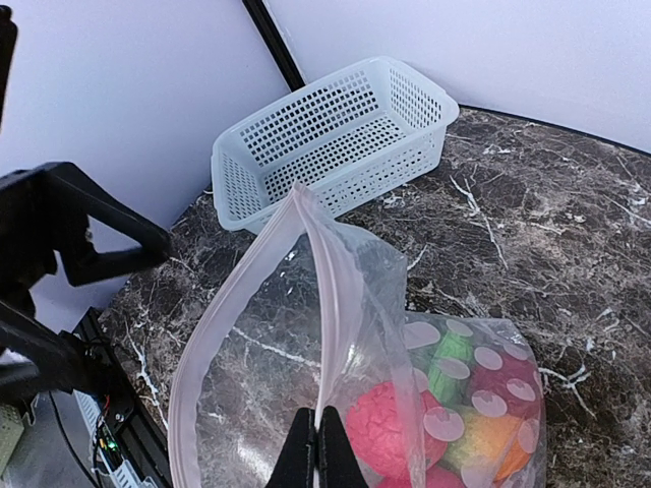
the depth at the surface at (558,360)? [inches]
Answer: 11.1 in
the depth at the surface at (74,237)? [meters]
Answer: 0.150 m
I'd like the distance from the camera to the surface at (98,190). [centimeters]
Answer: 14.1 cm
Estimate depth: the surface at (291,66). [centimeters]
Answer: 78.3 cm
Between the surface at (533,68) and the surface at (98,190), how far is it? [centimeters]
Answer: 57.8 cm
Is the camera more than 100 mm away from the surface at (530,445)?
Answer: yes
